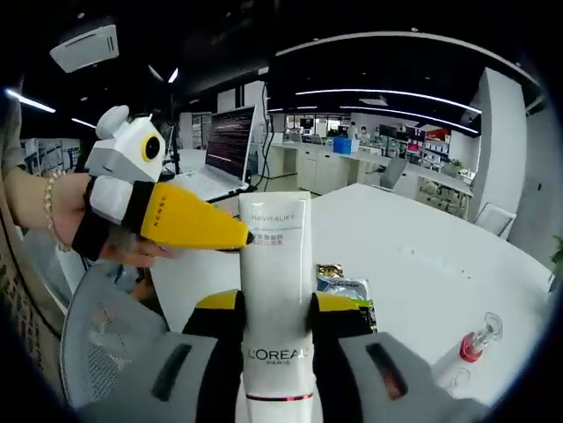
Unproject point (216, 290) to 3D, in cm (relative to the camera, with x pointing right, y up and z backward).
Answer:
(-13.0, -16.4, -34.6)

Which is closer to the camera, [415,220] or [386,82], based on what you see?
[415,220]

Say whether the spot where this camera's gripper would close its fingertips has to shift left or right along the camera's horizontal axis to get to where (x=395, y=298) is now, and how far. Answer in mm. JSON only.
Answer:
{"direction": "right", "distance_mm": 237}

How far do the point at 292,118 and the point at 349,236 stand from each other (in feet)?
18.438

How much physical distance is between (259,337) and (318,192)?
118.15 inches

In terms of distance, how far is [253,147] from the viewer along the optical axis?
13.042 feet

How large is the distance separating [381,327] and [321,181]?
108.45 inches

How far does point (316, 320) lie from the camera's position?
0.082 meters

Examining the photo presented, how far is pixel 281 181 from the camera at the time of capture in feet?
12.295

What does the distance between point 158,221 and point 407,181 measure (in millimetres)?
2384

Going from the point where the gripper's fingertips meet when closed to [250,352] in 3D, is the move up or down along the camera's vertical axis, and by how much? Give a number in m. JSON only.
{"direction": "down", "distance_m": 0.030}

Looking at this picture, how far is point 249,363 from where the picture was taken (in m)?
0.085

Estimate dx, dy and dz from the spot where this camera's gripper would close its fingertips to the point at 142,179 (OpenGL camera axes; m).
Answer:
(-0.139, 0.085, -0.008)

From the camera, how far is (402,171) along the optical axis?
1.604m

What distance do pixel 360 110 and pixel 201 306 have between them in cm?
655.3

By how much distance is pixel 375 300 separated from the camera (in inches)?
12.30

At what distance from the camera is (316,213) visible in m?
0.691

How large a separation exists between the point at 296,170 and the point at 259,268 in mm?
4074

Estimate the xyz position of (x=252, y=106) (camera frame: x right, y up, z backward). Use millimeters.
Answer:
(-79, 305, -473)

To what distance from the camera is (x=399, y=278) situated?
35.7cm

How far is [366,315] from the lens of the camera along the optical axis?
278 millimetres

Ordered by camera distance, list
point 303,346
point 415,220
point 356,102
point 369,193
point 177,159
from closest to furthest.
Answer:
point 303,346, point 415,220, point 369,193, point 177,159, point 356,102

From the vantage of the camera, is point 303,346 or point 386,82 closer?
point 303,346

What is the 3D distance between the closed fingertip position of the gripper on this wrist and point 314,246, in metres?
0.385

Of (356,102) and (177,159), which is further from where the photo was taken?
(356,102)

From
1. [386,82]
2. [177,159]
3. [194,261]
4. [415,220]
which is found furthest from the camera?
[386,82]

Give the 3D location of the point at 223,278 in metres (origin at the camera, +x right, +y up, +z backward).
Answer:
(-0.123, -0.149, -0.381)
